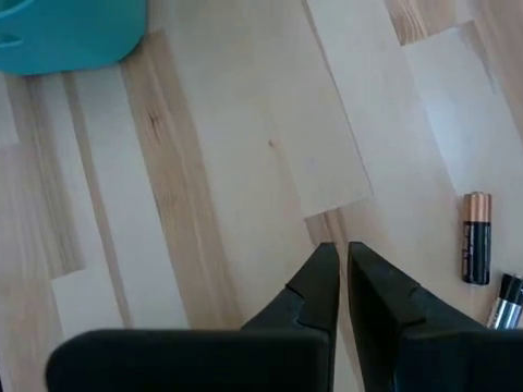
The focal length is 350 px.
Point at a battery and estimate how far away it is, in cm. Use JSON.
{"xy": [476, 200], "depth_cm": 19.1}
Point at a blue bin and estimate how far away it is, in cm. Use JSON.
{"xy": [23, 37], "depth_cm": 18.3}
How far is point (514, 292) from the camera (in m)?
0.18
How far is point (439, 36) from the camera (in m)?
0.21
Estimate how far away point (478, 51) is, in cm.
20.2
